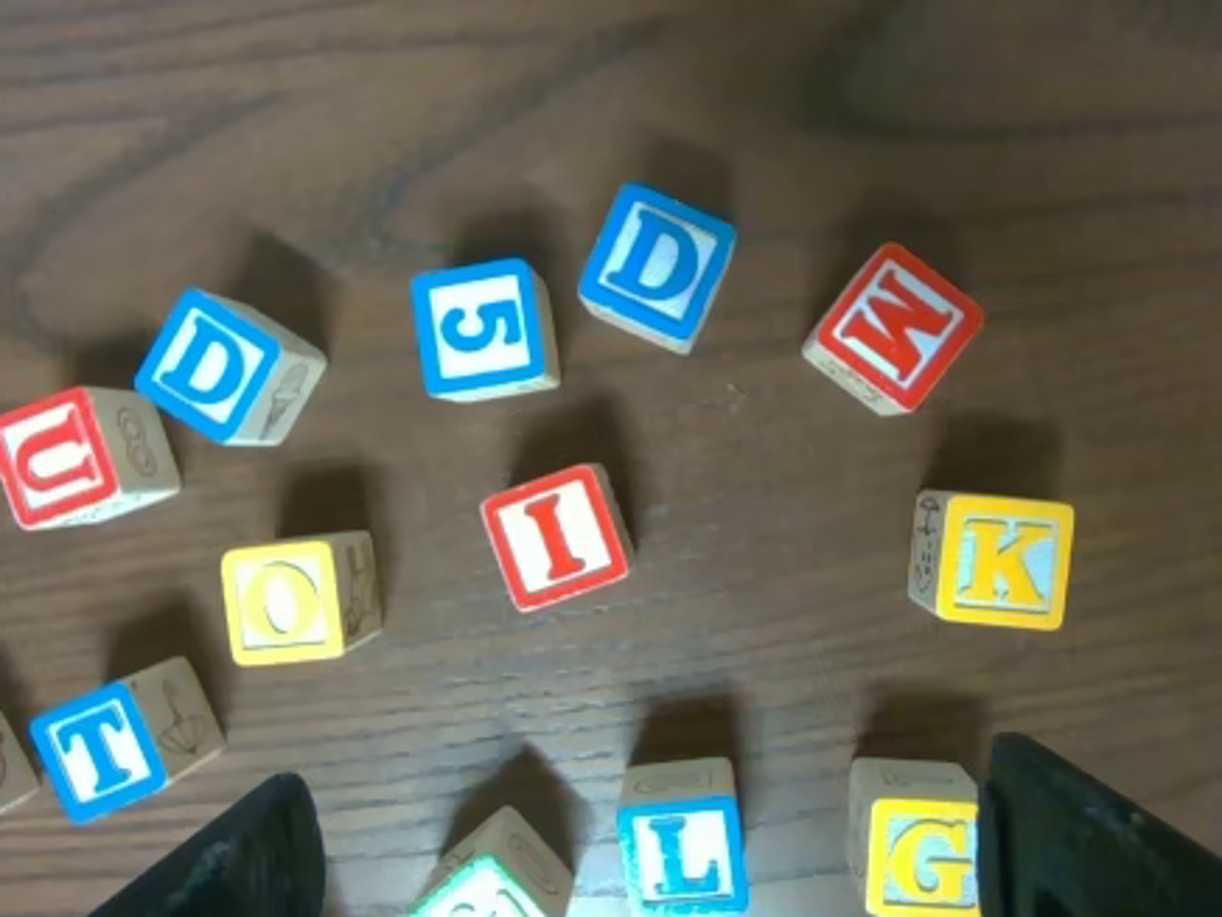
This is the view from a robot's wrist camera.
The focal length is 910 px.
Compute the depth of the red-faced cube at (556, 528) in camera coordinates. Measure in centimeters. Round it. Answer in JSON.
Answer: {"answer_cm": 22}
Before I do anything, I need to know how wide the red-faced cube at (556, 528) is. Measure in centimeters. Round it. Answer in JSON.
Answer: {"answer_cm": 3}
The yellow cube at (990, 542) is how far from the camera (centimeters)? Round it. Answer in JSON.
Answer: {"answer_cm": 22}
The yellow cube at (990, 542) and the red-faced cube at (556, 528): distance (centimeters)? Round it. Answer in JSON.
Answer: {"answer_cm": 10}
